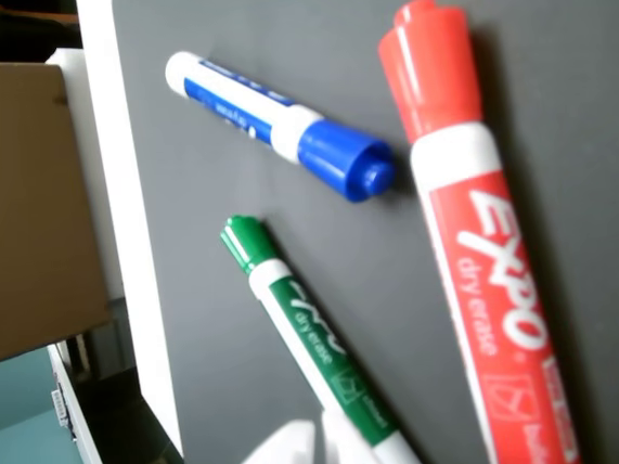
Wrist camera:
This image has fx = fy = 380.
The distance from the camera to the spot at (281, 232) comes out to 15.8 centimetres.
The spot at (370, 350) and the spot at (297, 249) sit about 4.7 centimetres from each other.
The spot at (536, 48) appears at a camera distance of 7.5 centimetres.
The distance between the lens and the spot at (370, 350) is 13.0 centimetres.
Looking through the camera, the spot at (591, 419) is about 8.1 centimetres away.
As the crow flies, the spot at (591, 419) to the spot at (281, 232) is 11.2 centimetres.
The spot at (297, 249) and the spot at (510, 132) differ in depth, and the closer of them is the spot at (510, 132).
